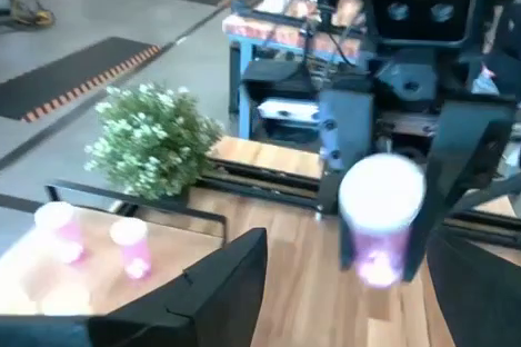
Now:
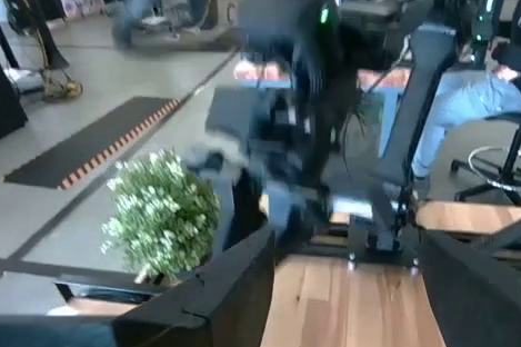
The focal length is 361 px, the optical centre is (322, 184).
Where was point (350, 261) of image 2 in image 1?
[318, 212]
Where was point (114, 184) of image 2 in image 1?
[103, 107]
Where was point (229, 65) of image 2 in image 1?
[216, 18]
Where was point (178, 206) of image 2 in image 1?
[166, 134]
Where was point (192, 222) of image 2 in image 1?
[177, 153]
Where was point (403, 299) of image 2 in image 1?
hidden
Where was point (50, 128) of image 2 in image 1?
[15, 56]
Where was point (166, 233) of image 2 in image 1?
[151, 158]
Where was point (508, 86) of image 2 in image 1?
[487, 81]
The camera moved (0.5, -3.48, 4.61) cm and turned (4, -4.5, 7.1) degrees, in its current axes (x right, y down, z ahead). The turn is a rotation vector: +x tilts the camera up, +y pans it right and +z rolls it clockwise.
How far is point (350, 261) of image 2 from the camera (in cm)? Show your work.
Same point in image 1: (318, 212)
Lens distortion: small
With the camera's turn undone = (318, 212) rotated by (-4, 4.5, -7.1) degrees = (352, 236)
Disparity in y = 236 - 261 = -25 px
Pixels from centre = 236 - 184 = 52 px
Depth = (focal length · move down - pixels from centre · move ahead) / disparity = (361 · (-3.48) - 52 · 4.61) / (-25) = (-1256.28 - 239.72) / (-25) = -1496 / (-25) = 59.8 cm
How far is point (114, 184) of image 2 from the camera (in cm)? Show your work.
Same point in image 1: (103, 107)
Lens distortion: small
With the camera's turn undone = (103, 107) rotated by (-4, 4.5, -7.1) degrees = (136, 160)
Disparity in y = 160 - 184 = -24 px
Pixels from centre = 160 - 184 = -24 px
Depth = (focal length · move down - pixels from centre · move ahead) / disparity = (361 · (-3.48) - (-24) · 4.61) / (-24) = (-1256.28 - (-110.64)) / (-24) = -1145.64 / (-24) = 47.7 cm
